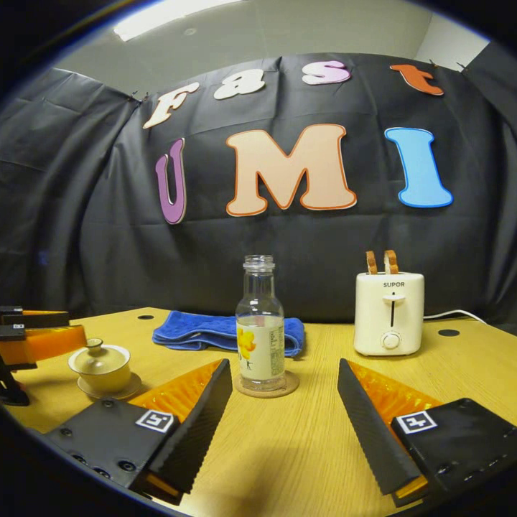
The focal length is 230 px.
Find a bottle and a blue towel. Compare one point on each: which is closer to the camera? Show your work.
Bottle: pixel (259, 309), depth ~ 26.0 cm
Blue towel: pixel (189, 331), depth ~ 40.0 cm
Comparison: 26.0 < 40.0
Closer to the camera: bottle
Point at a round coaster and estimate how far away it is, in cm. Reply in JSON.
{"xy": [291, 386], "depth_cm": 27.4}
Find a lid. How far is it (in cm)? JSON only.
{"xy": [109, 356], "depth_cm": 20.0}
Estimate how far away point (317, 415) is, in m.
0.21
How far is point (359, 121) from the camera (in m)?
0.55
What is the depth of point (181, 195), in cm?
60.9
